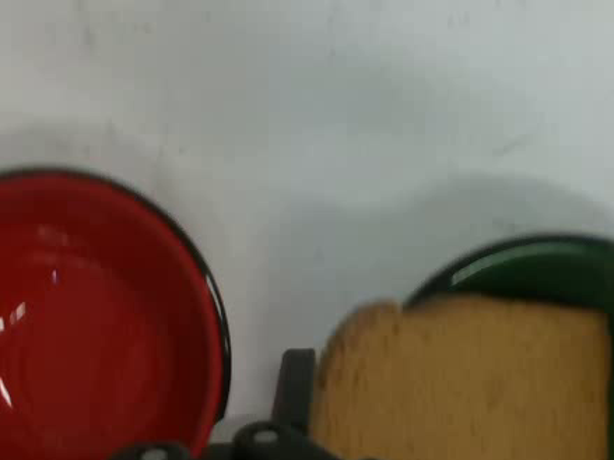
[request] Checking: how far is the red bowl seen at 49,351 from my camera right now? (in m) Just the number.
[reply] 0.279
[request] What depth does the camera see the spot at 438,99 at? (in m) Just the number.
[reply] 0.285
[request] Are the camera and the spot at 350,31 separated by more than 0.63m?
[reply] Nope.
